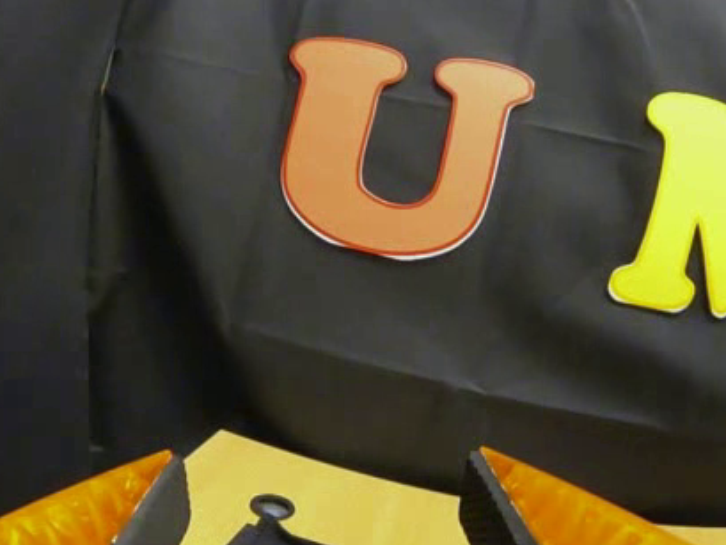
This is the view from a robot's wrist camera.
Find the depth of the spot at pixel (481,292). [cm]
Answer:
64.6 cm
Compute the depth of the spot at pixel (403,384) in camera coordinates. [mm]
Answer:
679 mm
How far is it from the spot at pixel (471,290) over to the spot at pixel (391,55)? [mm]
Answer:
334 mm
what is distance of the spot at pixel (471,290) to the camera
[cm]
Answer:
64.8 cm
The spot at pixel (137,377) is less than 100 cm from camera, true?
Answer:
Yes
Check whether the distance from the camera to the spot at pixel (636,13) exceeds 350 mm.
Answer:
Yes
